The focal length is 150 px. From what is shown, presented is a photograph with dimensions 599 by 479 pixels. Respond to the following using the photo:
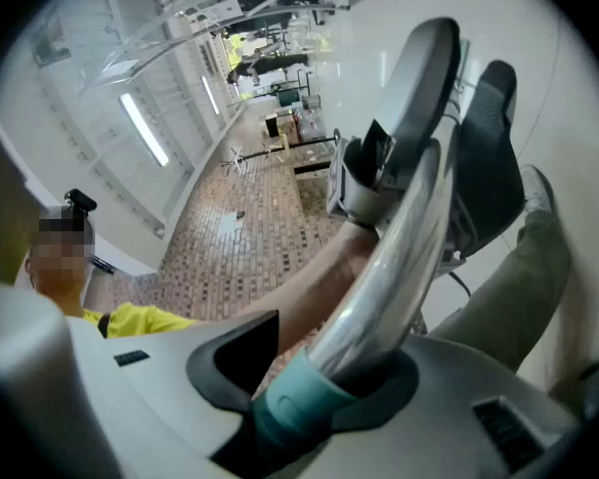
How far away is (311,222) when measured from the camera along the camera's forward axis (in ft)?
5.13

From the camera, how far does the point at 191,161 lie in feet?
9.19

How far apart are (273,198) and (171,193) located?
216.9 cm

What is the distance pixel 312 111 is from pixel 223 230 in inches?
98.55

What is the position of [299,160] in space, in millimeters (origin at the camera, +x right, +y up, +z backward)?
(-5, 1221, -2231)

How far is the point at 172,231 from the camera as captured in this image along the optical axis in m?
1.83

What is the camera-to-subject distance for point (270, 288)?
1251 mm

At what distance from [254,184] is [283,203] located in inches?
25.20

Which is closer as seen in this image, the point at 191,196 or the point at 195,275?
the point at 195,275

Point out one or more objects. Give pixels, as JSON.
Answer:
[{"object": "shiny pole", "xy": [400, 254]}, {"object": "teal collar", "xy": [297, 402]}]

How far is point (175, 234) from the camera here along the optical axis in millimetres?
1822

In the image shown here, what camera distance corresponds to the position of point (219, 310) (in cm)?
119.4

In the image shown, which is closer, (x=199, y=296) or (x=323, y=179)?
(x=199, y=296)

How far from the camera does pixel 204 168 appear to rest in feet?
9.05

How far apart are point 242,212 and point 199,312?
118.6 centimetres

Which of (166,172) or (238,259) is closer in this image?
(238,259)

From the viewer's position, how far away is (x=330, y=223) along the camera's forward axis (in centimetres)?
152.6

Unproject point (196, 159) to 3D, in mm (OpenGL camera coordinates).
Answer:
(-2373, 1835, -2956)
